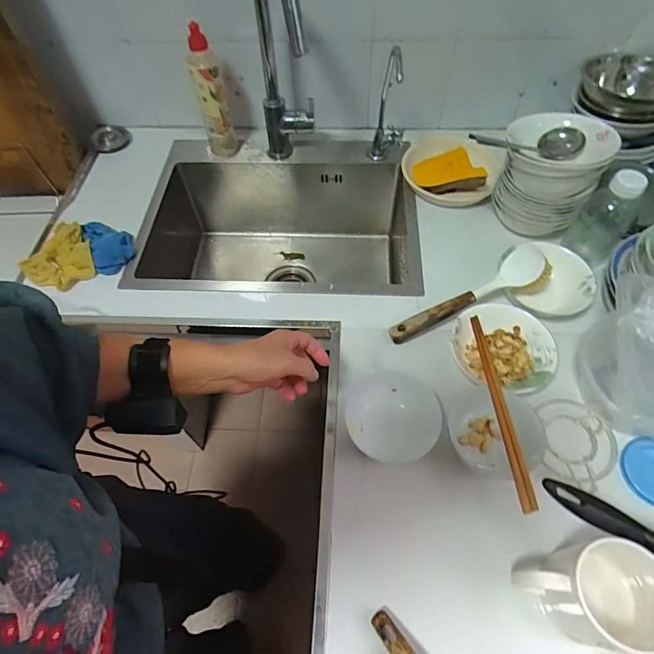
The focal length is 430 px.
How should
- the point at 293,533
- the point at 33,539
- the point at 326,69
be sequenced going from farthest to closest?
the point at 293,533 → the point at 326,69 → the point at 33,539

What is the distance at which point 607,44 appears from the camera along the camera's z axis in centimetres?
76.7

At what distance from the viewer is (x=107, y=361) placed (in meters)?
0.423

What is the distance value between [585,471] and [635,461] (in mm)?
71

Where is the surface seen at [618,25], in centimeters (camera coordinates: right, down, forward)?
(49.8, -51.6, 74.0)

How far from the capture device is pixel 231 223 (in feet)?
3.227

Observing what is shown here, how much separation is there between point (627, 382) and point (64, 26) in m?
1.119

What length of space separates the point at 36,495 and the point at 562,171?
68.7 centimetres

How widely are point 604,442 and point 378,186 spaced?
60.5 cm

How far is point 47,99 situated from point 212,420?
0.944 metres

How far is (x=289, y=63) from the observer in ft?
2.578

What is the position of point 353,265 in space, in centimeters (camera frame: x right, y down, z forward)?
(5.9, -13.5, 95.1)

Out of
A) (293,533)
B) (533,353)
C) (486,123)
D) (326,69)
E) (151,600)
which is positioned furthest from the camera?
(293,533)

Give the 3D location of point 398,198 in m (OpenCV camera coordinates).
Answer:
(0.151, -0.272, 0.913)

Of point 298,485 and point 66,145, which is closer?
point 66,145

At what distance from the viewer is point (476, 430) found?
550 mm

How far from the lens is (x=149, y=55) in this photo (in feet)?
2.405

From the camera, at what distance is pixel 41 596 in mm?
235

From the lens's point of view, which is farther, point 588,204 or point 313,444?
point 313,444

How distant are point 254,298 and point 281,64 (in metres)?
0.455

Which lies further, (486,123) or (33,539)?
(486,123)

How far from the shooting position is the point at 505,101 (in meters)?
0.849

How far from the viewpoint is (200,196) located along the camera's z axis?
927 millimetres
